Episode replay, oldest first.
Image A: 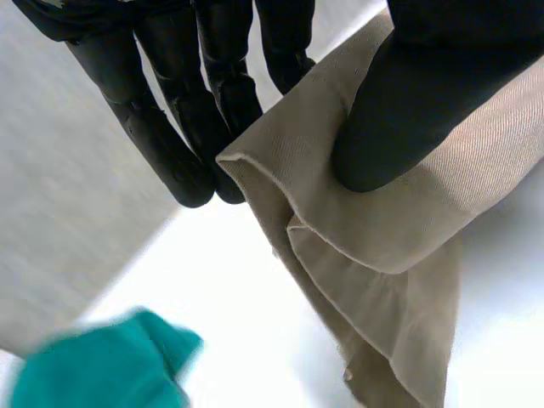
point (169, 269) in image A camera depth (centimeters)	61
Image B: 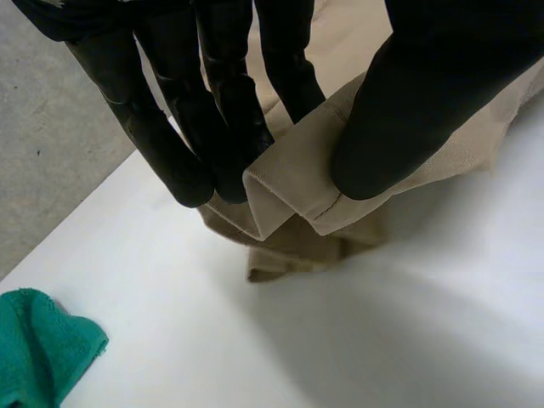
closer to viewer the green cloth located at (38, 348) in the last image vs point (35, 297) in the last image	green cloth located at (38, 348) in the last image
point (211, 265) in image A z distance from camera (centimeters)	54
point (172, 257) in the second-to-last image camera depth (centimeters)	64
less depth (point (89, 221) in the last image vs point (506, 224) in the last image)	point (506, 224) in the last image
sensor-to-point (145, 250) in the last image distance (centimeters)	34
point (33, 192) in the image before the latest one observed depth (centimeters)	60
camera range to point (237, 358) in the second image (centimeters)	20
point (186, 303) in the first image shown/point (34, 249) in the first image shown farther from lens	point (34, 249) in the first image shown
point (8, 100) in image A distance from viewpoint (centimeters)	55
